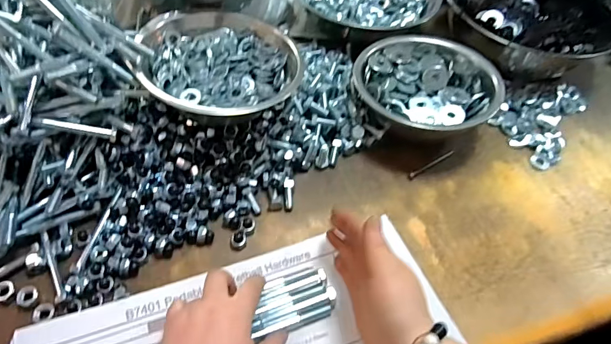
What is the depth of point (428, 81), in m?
0.497
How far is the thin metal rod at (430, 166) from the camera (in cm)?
50.9
